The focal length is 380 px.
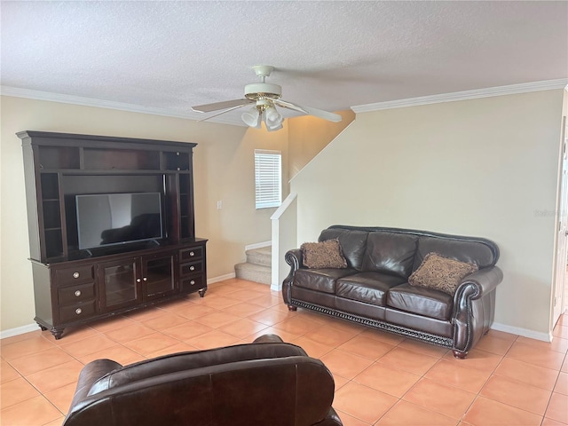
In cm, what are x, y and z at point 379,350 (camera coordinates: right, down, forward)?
(88, 127, 354)

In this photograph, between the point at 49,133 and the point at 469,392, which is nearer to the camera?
the point at 469,392

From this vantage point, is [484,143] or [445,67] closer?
[445,67]

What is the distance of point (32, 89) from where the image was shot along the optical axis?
3.74 m

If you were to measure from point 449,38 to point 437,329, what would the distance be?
238 centimetres

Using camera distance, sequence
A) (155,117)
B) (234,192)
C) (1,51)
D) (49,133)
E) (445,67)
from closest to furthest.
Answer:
1. (1,51)
2. (445,67)
3. (49,133)
4. (155,117)
5. (234,192)

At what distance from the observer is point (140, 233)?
4.65 m

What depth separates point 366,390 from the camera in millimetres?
2867

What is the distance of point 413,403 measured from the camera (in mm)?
2691

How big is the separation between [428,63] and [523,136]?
1511 mm

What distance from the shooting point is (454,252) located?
3947mm

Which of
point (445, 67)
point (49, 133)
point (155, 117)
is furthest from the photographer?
point (155, 117)

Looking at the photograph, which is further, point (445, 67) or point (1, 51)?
point (445, 67)

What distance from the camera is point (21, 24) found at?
2.14 meters

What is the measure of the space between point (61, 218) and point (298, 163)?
3.99m

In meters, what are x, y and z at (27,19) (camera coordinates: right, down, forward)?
(-1.39, -1.05, 2.07)

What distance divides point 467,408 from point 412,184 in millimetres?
2535

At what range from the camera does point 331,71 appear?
317 centimetres

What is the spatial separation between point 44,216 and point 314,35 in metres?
3.27

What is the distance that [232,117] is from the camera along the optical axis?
5555 mm

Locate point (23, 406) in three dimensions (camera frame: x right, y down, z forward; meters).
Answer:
(-1.83, 1.36, 2.69)

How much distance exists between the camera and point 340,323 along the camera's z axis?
4.18 meters

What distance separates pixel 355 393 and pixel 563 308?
3115mm
